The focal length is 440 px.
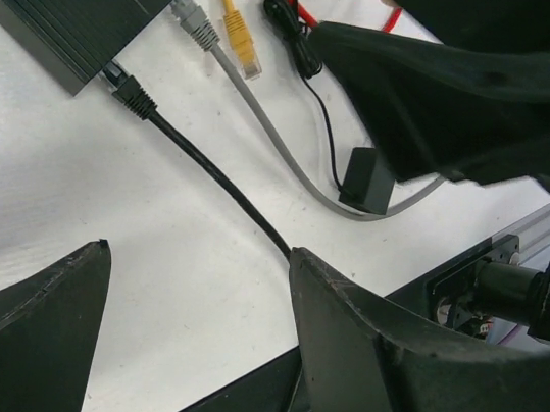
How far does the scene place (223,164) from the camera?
29.6 centimetres

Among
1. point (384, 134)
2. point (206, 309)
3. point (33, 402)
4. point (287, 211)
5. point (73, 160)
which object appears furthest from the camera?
point (287, 211)

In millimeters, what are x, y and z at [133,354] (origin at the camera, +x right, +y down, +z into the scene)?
(-89, 93, 268)

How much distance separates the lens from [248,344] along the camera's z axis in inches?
13.04

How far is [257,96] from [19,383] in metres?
0.26

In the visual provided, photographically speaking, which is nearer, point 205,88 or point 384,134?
point 384,134

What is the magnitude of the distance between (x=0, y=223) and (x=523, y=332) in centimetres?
66.0

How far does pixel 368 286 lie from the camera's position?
422mm

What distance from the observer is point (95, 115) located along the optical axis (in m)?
0.23

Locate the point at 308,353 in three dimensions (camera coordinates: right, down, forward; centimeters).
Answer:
(0.8, 3.9, 12.0)

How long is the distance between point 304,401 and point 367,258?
0.445ft

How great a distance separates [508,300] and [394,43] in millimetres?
414

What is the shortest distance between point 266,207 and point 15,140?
17.6 cm

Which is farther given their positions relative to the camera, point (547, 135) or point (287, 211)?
point (287, 211)

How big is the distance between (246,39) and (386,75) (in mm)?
118

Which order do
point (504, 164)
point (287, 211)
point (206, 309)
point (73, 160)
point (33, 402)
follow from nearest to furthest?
point (33, 402)
point (504, 164)
point (73, 160)
point (206, 309)
point (287, 211)

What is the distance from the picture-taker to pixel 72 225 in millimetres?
232

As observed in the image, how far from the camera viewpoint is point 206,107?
28.2cm

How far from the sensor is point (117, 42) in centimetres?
20.8

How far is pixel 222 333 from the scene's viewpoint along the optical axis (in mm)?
314

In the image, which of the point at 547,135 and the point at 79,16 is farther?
the point at 79,16

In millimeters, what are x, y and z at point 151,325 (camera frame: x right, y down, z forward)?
(-79, 76, 274)

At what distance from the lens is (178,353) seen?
0.29 m
